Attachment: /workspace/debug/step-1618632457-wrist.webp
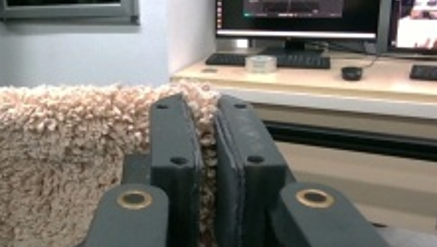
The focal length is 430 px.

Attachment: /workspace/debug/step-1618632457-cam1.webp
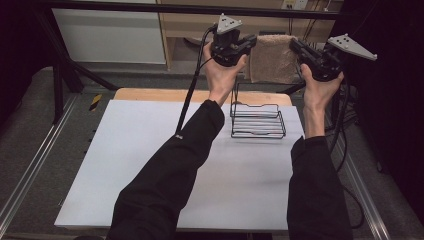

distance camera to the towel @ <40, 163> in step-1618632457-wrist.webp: 15 cm
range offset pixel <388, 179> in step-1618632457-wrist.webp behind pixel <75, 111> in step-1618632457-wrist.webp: 121 cm
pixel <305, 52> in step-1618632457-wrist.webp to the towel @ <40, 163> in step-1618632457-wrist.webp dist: 165 cm
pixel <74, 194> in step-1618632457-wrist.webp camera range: 15 cm
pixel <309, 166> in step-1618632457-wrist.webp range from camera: 142 cm
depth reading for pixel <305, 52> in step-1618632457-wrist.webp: 173 cm
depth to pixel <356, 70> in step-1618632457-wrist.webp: 138 cm
